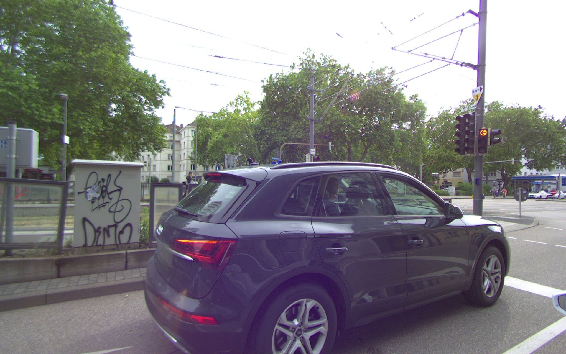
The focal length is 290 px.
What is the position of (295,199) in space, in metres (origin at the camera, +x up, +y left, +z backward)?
(-0.17, -0.09, -2.51)

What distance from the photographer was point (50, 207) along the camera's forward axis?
10.6 metres

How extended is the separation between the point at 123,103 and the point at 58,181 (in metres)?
32.1

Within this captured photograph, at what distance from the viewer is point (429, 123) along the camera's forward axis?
76.7m

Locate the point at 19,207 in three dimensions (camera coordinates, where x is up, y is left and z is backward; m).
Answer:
(-0.94, 9.29, -10.15)

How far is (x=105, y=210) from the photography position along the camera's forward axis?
4.08 metres

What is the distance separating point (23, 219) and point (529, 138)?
249ft

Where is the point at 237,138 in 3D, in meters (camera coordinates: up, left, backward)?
(8.71, 10.57, -64.50)

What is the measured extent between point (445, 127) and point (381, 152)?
31282 millimetres

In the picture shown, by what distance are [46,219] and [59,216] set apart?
21.8 ft

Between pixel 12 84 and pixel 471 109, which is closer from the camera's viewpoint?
pixel 471 109

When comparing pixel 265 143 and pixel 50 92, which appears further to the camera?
pixel 265 143

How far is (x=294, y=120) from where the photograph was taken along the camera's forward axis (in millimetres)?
44109

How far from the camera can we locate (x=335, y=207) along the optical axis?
3.69 m

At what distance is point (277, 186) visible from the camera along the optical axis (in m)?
2.32

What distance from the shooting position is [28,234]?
15.3 feet

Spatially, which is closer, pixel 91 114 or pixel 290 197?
pixel 290 197

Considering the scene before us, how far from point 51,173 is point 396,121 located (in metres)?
62.8

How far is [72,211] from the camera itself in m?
3.91

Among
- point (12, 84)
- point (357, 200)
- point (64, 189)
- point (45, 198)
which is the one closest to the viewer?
point (357, 200)

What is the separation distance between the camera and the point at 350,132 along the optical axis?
117 ft

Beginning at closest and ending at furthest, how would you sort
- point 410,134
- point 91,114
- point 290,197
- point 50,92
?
point 290,197
point 50,92
point 91,114
point 410,134

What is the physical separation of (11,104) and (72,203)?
24.0 metres
